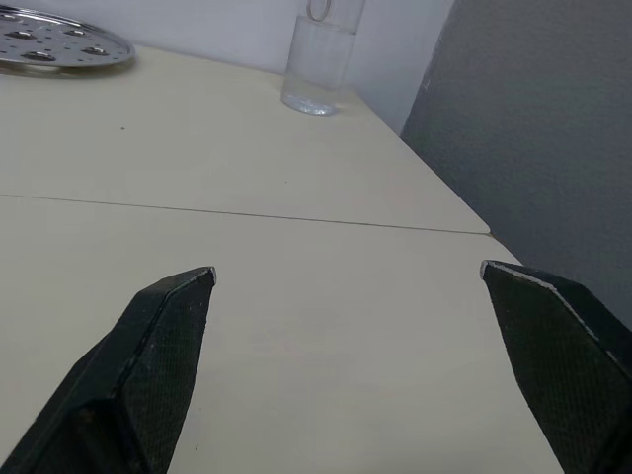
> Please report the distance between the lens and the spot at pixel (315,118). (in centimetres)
49.3 centimetres
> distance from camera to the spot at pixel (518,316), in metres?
0.086 metres
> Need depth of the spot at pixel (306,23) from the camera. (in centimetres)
43.9 centimetres
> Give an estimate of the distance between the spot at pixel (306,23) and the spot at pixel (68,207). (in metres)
0.340 metres
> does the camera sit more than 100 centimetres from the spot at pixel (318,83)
no
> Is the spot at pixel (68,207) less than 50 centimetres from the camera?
yes
